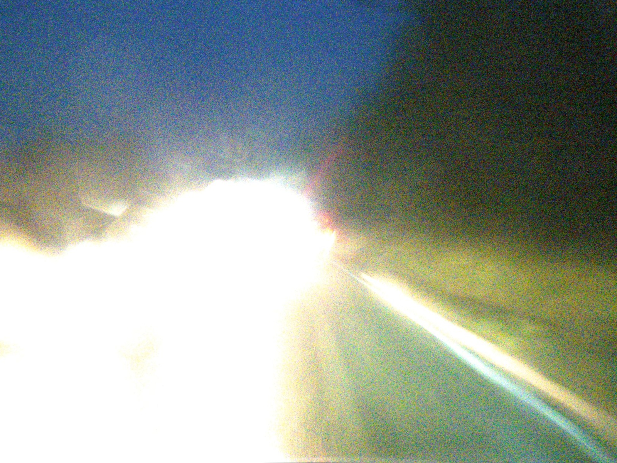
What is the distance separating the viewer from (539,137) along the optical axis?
18.8 meters

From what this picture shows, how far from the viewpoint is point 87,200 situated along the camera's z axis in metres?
10.8

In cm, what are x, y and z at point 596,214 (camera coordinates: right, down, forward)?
(644, -36, 1387)

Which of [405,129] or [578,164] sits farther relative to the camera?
[405,129]

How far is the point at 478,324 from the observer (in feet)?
29.9

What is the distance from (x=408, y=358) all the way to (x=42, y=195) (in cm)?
5995

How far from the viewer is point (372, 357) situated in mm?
7728

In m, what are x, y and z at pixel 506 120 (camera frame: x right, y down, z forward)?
(7.18, -3.85, 22.57)

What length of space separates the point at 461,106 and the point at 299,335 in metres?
16.6

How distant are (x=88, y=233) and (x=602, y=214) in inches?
419

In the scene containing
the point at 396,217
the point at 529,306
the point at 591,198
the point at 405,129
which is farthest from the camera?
the point at 396,217

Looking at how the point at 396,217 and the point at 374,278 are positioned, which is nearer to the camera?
the point at 374,278

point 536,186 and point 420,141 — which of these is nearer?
point 536,186

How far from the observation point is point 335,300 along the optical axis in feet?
45.1

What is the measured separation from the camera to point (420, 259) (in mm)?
20821

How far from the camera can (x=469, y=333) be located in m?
9.00

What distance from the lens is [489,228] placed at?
19.6 m

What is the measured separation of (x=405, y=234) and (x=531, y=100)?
11918 millimetres

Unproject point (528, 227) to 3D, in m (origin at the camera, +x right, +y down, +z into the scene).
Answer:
(5.88, -0.09, 16.60)

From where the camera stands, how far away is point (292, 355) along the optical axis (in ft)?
24.5

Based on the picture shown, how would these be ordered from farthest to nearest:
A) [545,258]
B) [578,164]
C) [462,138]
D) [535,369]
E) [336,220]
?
[336,220]
[462,138]
[578,164]
[545,258]
[535,369]

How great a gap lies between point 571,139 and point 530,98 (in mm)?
2564

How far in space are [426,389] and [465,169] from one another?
2107 cm
